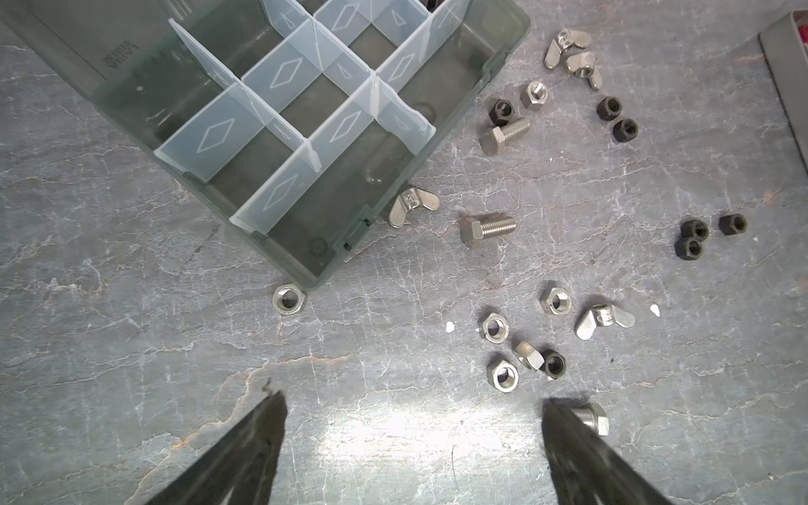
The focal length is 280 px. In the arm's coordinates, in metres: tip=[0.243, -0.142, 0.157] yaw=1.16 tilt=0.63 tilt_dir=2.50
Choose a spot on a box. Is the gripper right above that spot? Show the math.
Box: pixel (349, 205)
Spot straight below the gripper: (379, 339)
Error right in the picture ≈ -0.029 m
Error up in the picture ≈ 0.112 m
Picture right, in the arm's axes = (cos(yaw), sin(yaw)) = (cos(1.16), sin(1.16)) = (0.399, 0.917)
Picture up, in the arm's axes = (-sin(yaw), cos(yaw)) = (-0.917, 0.399)
Move = error right · picture right + error up · picture up = -0.029 · (0.399, 0.917) + 0.112 · (-0.917, 0.399) = (-0.114, 0.018) m
Target = tip + move = (0.243, -0.142) + (-0.114, 0.018) = (0.129, -0.124) m
Length of the move = √((-0.114)² + 0.018²) = 0.115 m
Lined up (within 0.02 m)? 0.115 ≥ 0.02, so no
